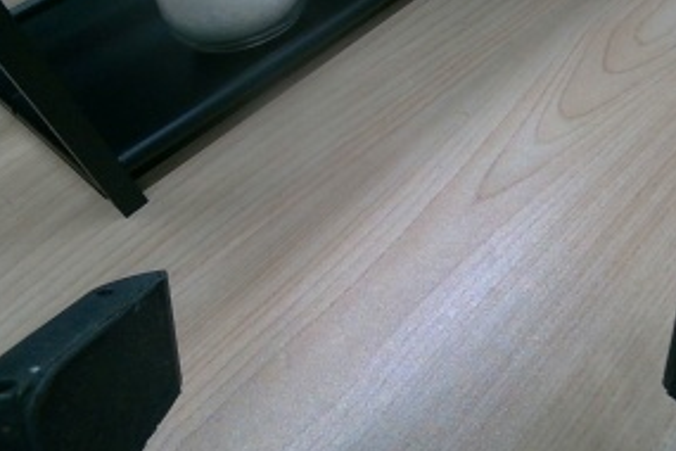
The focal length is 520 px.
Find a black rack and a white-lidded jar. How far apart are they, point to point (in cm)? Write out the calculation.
Black rack: pixel (79, 58), depth ≈ 24.6 cm
White-lidded jar: pixel (226, 13), depth ≈ 20.4 cm
Offset across the image ≈ 8.3 cm
Depth offset = 24.6 - 20.4 = 4.2 cm
Total distance = sqrt(offset across the image^2 + depth offset^2) = sqrt(8.3^2 + 4.2^2) = 9.3 cm
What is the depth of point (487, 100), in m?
0.187
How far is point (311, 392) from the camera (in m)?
0.128
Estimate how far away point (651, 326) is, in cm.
12.1
